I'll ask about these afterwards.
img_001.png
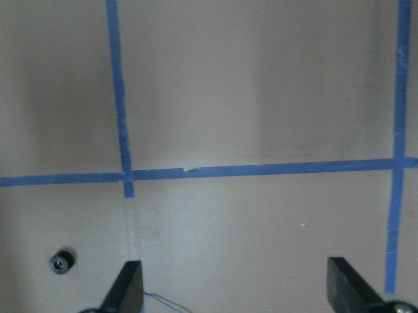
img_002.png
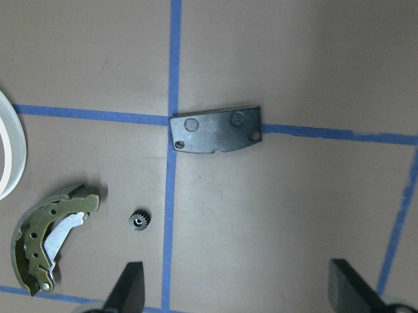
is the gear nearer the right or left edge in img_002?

left

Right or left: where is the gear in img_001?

left

